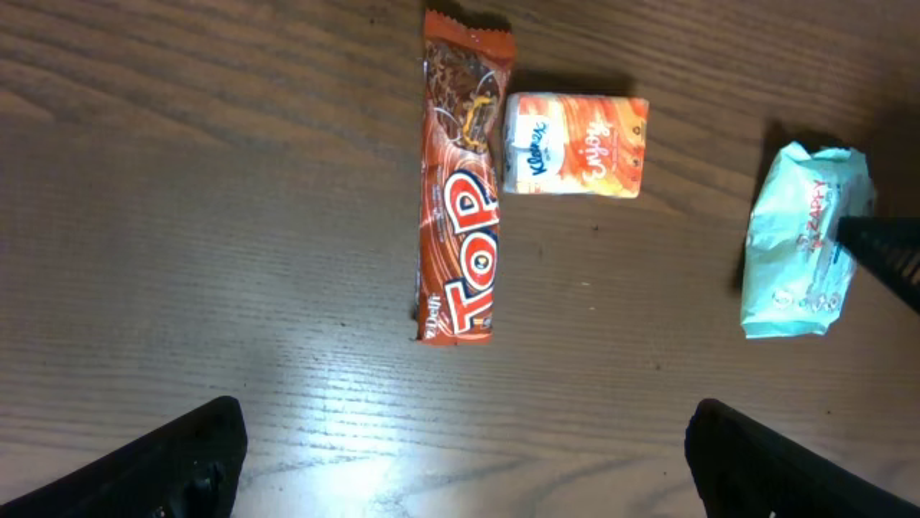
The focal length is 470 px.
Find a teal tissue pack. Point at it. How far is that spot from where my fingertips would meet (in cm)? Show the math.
Where the fingertips would meet: at (459, 425), depth ≈ 9.5 cm
Teal tissue pack: at (799, 266), depth ≈ 29.9 cm
Forward = object depth - fingertip depth = 29.9 - 9.5 = 20.4 cm
Right of the fingertips ≈ 21.8 cm
Down from the fingertips ≈ -3.0 cm
Straight-line distance = √(forward² + right² + down²) = √(20.4² + 21.8² + (-3.0)²) = 30.0 cm
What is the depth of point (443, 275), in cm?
25.7
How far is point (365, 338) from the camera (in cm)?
27.8
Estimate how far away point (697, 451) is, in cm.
9.2
